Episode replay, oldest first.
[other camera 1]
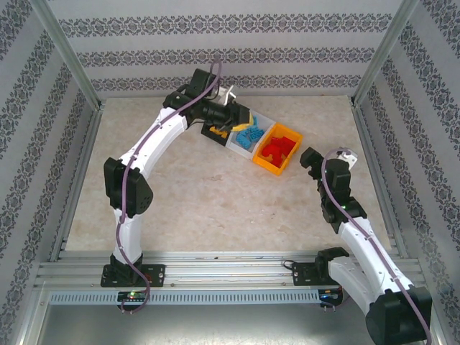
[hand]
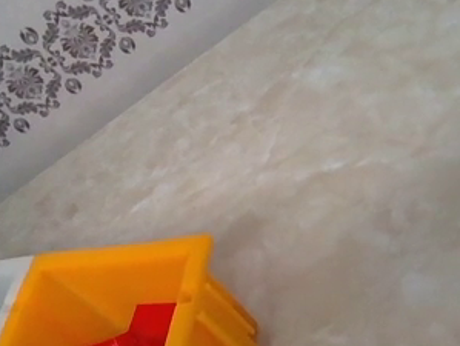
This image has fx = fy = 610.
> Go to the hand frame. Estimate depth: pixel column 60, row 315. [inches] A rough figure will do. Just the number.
13
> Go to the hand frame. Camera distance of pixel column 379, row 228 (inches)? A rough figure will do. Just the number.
13
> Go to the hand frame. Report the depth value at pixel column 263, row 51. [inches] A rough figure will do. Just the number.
20
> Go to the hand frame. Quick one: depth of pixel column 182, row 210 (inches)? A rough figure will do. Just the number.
17
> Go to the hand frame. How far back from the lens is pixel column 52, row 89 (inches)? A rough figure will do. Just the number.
21
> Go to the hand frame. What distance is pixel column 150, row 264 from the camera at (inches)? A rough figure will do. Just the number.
12
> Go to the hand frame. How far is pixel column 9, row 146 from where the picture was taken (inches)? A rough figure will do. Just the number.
22
